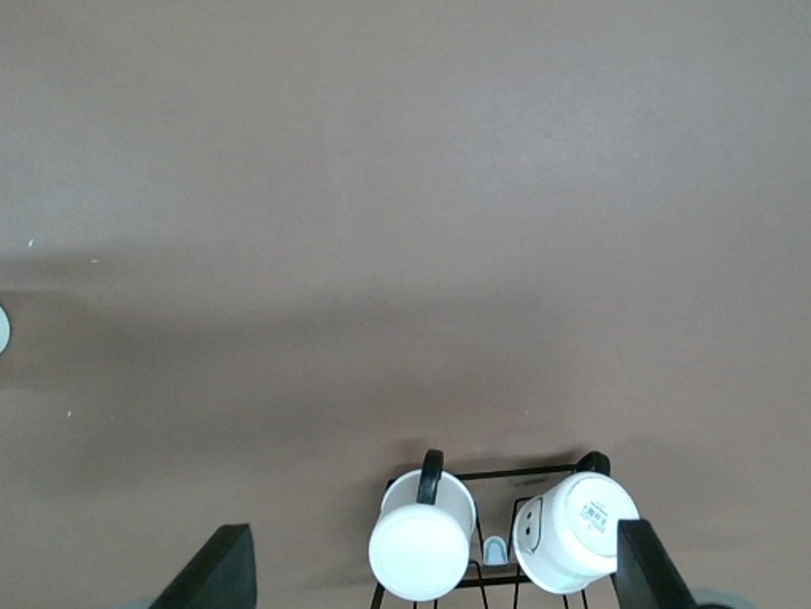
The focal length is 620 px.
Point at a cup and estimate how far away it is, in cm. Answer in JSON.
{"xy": [419, 547], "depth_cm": 51.3}
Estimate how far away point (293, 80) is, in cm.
60.2
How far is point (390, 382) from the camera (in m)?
0.653
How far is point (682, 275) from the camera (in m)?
0.630
